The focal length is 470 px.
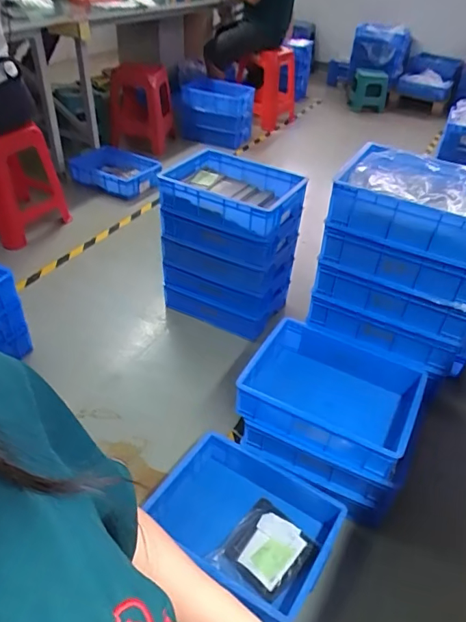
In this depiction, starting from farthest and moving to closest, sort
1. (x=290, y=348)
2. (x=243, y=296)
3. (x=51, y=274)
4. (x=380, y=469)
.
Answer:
(x=51, y=274)
(x=243, y=296)
(x=290, y=348)
(x=380, y=469)

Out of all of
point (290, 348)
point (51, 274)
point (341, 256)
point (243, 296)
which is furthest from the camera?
point (51, 274)

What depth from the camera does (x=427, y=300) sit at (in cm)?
108.6

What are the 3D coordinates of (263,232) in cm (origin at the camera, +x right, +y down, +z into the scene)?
(8.9, -23.0, 140.5)

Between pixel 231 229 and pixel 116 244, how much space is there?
77.7 cm

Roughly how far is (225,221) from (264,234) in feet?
0.436

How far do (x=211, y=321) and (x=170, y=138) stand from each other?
1.526m

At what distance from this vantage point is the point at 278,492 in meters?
1.185

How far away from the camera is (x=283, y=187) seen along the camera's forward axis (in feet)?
5.174

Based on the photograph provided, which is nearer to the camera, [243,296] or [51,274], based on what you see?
[243,296]

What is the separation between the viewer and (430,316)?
1102mm

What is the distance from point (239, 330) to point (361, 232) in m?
0.696

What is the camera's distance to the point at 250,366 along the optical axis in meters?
1.163

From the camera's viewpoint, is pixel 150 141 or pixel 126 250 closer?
pixel 126 250

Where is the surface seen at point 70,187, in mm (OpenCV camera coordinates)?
(-788, -597, 2352)

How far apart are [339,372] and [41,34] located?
6.466ft

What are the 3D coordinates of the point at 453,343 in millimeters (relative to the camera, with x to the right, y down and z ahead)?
(529, 79, 1109)

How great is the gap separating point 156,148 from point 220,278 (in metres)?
1.516

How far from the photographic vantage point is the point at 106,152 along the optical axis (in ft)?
8.178

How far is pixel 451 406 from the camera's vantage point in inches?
55.93

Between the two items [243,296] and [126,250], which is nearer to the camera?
[243,296]

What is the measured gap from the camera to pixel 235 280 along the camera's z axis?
1574 millimetres

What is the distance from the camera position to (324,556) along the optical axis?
1.065 metres
